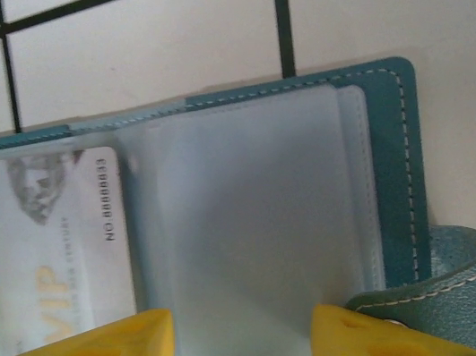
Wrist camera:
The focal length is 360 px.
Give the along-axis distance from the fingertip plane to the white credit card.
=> Something like 1.1 inches.
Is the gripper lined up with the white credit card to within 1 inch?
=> no
